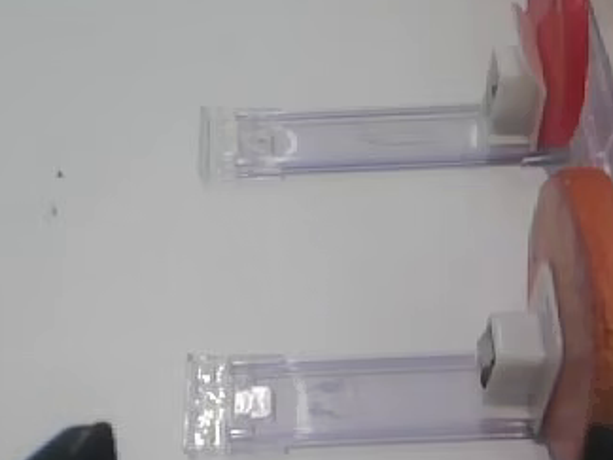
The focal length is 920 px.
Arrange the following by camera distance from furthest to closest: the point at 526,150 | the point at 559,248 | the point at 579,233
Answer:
the point at 526,150 → the point at 559,248 → the point at 579,233

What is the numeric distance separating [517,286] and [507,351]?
0.070m

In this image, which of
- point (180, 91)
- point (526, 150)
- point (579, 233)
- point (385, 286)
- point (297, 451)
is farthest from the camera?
point (180, 91)

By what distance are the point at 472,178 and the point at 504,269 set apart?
0.157 ft

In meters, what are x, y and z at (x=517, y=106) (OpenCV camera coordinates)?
(0.088, -0.051, 0.383)

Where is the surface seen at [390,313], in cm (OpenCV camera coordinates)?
(3.3, 3.2, 35.9)

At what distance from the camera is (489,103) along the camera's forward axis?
1.323 ft

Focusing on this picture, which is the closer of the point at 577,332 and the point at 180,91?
the point at 577,332

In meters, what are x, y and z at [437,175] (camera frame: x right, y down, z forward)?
(0.057, -0.024, 0.398)

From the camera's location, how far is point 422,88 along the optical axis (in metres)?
0.427

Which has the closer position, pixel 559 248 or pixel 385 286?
pixel 559 248

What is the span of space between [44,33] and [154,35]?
0.054 metres

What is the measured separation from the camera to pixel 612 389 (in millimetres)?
251

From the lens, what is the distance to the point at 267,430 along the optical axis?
0.333m

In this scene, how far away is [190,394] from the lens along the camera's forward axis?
34.4 centimetres

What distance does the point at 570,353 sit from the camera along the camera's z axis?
27.3 centimetres

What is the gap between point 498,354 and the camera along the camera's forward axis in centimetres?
30.0

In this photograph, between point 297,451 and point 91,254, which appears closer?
point 297,451

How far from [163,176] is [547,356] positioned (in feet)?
0.624

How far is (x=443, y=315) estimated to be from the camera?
35.8 cm

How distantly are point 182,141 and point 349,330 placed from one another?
0.122m

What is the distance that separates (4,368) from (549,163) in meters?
0.238

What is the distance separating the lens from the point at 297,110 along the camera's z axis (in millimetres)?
423
